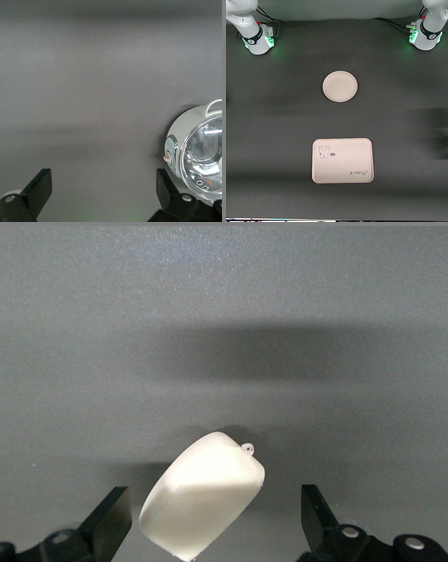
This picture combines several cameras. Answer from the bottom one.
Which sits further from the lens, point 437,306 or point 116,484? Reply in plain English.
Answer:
That would be point 116,484.
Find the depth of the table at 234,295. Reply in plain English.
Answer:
Close to 15.0 cm.
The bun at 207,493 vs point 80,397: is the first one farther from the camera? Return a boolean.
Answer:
false
